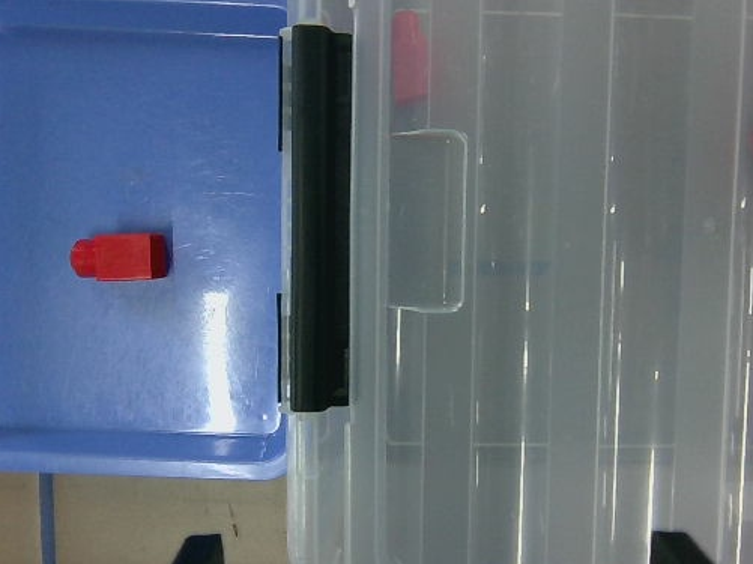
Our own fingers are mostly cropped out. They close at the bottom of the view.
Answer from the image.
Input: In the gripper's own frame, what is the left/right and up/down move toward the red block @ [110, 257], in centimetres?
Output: left by 19.6; up by 4.7
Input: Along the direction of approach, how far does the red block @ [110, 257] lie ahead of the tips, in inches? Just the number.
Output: 12.1
